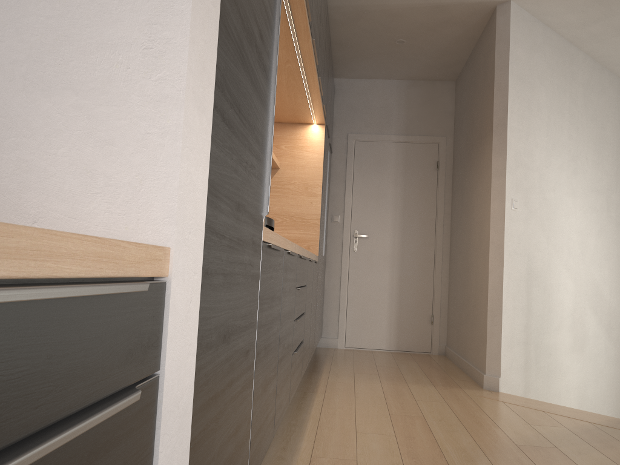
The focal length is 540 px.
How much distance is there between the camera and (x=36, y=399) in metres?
0.44

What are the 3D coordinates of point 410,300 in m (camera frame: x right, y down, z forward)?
(0.98, 0.66, 5.22)

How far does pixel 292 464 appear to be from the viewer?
2027 mm

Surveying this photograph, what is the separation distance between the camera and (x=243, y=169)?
1202 millimetres

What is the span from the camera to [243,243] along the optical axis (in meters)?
1.25

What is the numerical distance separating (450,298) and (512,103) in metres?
2.01

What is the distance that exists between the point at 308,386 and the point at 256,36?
2.58 meters

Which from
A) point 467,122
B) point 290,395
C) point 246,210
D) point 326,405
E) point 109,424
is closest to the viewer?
point 109,424

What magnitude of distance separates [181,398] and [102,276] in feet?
1.13

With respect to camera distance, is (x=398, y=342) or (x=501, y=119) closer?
(x=501, y=119)

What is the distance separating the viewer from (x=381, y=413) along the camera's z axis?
285 centimetres

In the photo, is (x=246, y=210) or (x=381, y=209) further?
(x=381, y=209)

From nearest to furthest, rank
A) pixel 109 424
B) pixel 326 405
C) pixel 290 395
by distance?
pixel 109 424, pixel 290 395, pixel 326 405

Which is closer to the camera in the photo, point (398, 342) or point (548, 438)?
point (548, 438)

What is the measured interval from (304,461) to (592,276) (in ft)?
11.5

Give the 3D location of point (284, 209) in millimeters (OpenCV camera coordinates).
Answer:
(-194, -175, 4140)

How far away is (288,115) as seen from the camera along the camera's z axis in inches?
157

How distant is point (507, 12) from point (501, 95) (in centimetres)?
59

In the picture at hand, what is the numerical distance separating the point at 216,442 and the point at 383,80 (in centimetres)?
485

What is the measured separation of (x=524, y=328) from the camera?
3790 mm

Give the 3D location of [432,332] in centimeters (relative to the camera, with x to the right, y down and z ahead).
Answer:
(118, 96, 518)

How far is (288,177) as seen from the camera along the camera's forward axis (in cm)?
416

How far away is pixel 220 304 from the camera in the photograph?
1.05 metres
